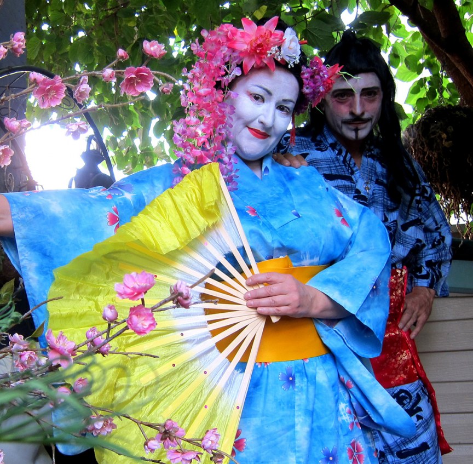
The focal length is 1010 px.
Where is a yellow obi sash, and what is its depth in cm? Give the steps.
Pixel: (286, 327)
Endpoints: (277, 360), (289, 258)
Apparent size = sqrt((289 - 277)**2 + (360 - 258)**2) = 103 px
True size ~ 17.4 cm
Distance = focal length * true size / apparent size = 1010 * 17.4 / 103 = 170.6 cm
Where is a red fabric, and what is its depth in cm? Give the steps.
Pixel: (402, 353)
Endpoints: (391, 272), (442, 453)
Apparent size = sqrt((442 - 391)**2 + (453 - 272)**2) = 188 px
True size ~ 41.3 cm
Distance = focal length * true size / apparent size = 1010 * 41.3 / 188 = 221.9 cm
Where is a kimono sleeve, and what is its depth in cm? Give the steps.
Pixel: (359, 280)
Endpoints: (359, 204), (361, 355)
Apparent size = sqrt((361 - 359)**2 + (355 - 204)**2) = 151 px
True size ~ 26.7 cm
Distance = focal length * true size / apparent size = 1010 * 26.7 / 151 = 178.6 cm
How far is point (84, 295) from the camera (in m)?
1.54
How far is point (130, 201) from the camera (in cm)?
170.4
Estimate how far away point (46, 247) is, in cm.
160.2
